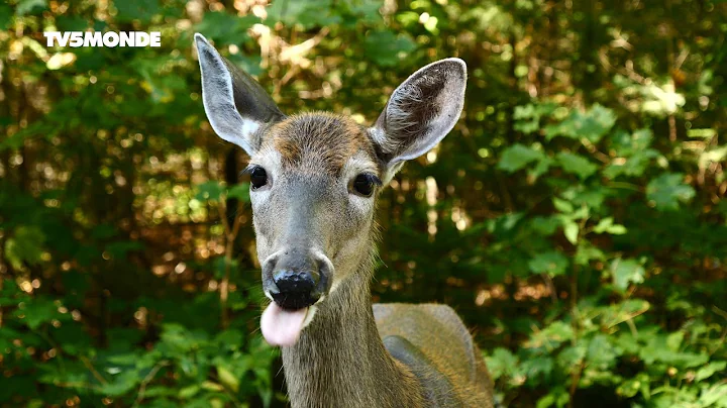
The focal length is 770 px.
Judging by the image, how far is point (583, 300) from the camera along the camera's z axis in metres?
5.62

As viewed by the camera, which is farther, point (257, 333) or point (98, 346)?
point (98, 346)

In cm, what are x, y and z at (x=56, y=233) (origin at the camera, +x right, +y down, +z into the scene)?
(-253, 24, 635)

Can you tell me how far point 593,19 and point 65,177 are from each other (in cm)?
614

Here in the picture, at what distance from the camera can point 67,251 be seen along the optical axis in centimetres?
647

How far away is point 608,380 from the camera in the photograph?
216 inches

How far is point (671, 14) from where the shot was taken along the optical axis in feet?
23.1

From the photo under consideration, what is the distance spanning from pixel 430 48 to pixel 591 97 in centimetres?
191

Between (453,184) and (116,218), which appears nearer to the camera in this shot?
(453,184)

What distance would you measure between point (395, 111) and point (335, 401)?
123 centimetres

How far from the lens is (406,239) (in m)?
6.45

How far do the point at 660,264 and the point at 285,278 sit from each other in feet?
18.0

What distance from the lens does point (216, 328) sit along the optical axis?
6.02 metres

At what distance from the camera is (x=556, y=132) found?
5.21 m

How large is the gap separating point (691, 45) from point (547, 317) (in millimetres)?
3059

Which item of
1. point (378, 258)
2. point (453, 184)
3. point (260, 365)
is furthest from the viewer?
point (453, 184)

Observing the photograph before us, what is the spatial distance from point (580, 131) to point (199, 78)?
300 cm

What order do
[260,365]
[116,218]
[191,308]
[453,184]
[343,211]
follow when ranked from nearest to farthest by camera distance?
[343,211]
[260,365]
[191,308]
[453,184]
[116,218]

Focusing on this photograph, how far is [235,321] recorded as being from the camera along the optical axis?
215 inches

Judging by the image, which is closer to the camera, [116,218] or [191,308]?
[191,308]

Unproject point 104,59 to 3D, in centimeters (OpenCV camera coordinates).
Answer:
(-159, -89, 473)

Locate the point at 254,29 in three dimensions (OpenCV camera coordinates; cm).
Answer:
(-90, -144, 639)

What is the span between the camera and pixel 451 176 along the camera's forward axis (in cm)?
684
